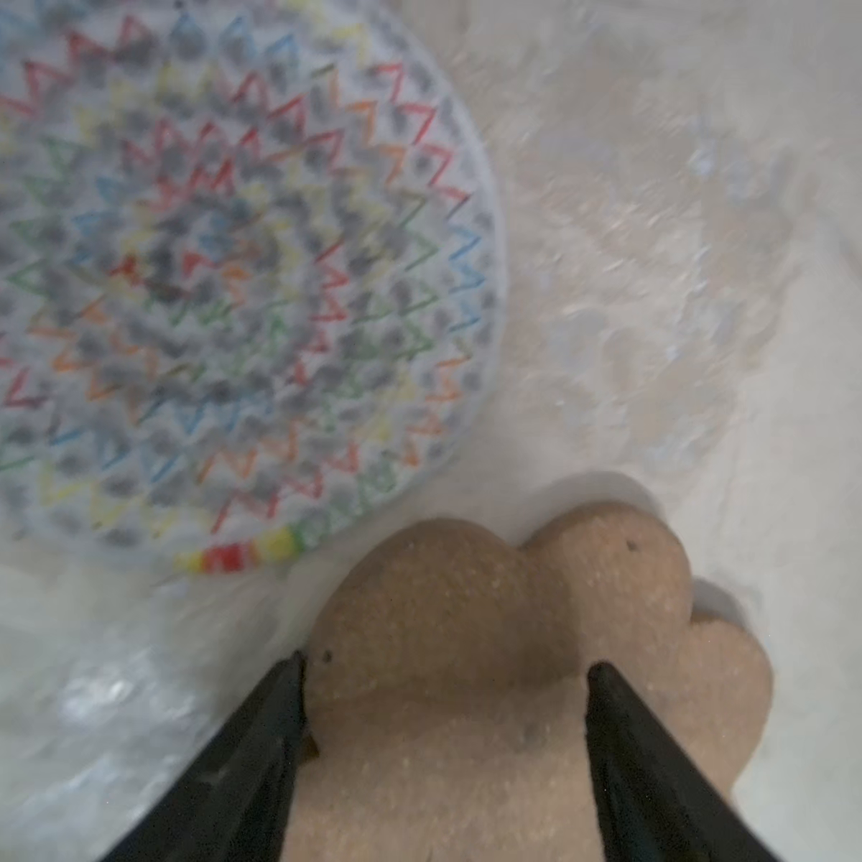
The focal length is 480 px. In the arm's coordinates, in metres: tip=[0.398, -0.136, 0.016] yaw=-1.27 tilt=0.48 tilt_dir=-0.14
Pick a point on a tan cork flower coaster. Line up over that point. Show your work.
Tan cork flower coaster: pixel (498, 641)
Spot straight below the gripper: (438, 690)
Error right in the picture ≈ 0.012 m
Error up in the picture ≈ 0.009 m
Picture right, in the arm's axes = (cos(yaw), sin(yaw)) = (cos(-1.27), sin(-1.27)) = (0.296, -0.955)
Picture up, in the arm's axes = (-sin(yaw), cos(yaw)) = (0.955, 0.296)
Move = error right × picture right + error up × picture up = 0.012 × (0.296, -0.955) + 0.009 × (0.955, 0.296) = (0.012, -0.009) m
Goal = tip + move = (0.398, -0.136) + (0.012, -0.009) = (0.410, -0.145) m
Distance to move = √(0.012² + (-0.009)²) = 0.015 m
Lined up before the move (within 0.02 m)? 0.015 < 0.02, so yes
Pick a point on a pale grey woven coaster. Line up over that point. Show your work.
Pale grey woven coaster: pixel (171, 285)
Spot straight below the gripper: (438, 690)
Error right in the picture ≈ -0.047 m
Error up in the picture ≈ 0.072 m
Picture right, in the arm's axes = (cos(yaw), sin(yaw)) = (cos(-1.27), sin(-1.27)) = (0.296, -0.955)
Picture up, in the arm's axes = (-sin(yaw), cos(yaw)) = (0.955, 0.296)
Move = error right × picture right + error up × picture up = -0.047 × (0.296, -0.955) + 0.072 × (0.955, 0.296) = (0.055, 0.066) m
Goal = tip + move = (0.398, -0.136) + (0.055, 0.066) = (0.453, -0.070) m
Distance to move = √(0.055² + 0.066²) = 0.086 m
Lined up before the move (within 0.02 m)? 0.086 ≥ 0.02, so no
